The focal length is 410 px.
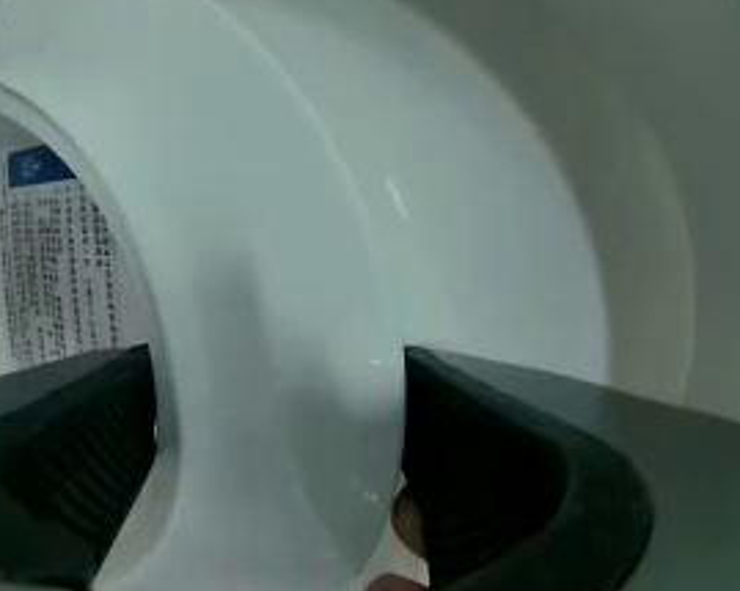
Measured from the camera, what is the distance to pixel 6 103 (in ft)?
0.233

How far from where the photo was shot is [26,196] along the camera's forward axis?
146 mm

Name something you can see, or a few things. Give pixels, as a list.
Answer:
- raised lid [653, 147]

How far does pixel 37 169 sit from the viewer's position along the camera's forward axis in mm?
140

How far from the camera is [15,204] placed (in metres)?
0.149
